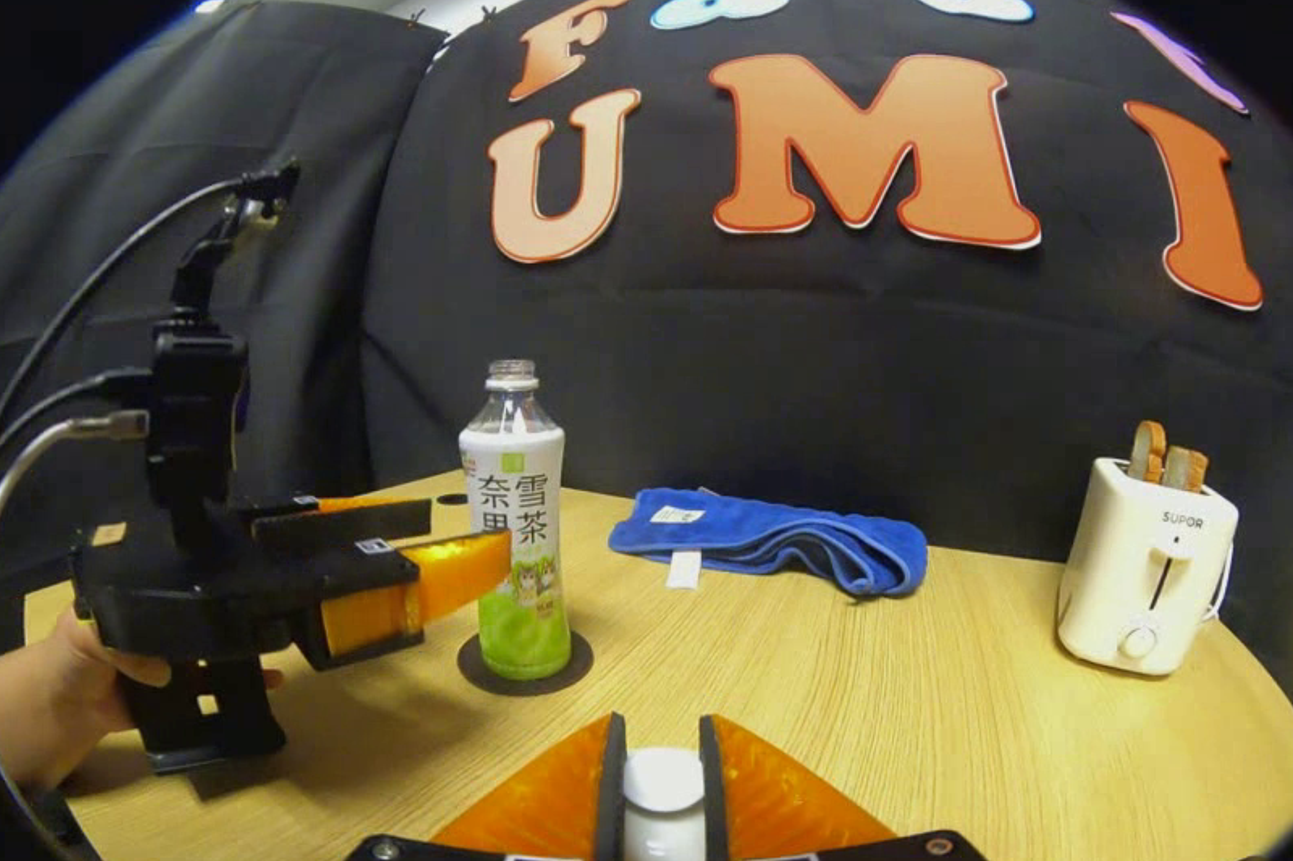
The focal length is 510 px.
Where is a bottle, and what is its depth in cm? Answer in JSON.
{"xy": [511, 445], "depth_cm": 23.9}
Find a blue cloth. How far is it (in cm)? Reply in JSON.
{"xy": [755, 537], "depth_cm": 49.3}
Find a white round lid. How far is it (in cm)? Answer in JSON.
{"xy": [661, 771], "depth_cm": 11.8}
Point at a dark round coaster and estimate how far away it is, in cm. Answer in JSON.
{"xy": [475, 671], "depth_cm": 30.3}
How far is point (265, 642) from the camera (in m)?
0.131
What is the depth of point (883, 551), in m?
0.425
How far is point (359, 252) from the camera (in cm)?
82.1
